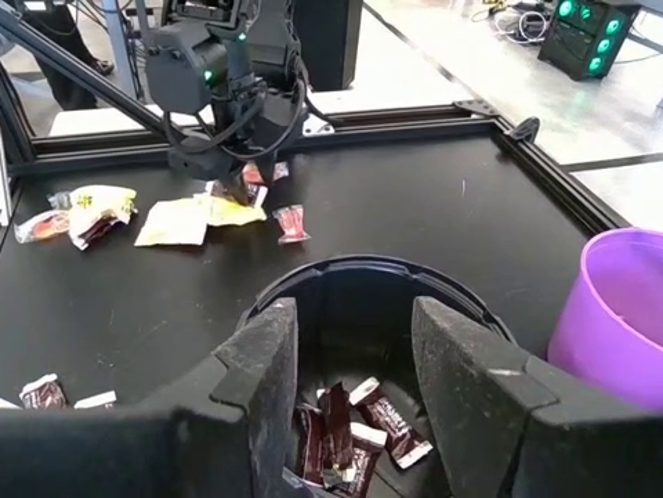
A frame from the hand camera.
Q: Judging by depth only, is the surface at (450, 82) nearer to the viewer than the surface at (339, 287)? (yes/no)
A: no
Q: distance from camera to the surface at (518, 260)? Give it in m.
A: Depth: 0.543 m.
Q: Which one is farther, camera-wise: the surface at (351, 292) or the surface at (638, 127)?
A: Farther: the surface at (638, 127)
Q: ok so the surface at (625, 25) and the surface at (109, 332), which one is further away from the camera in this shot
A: I think the surface at (625, 25).
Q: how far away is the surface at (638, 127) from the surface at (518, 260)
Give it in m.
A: I'd say 2.812 m.
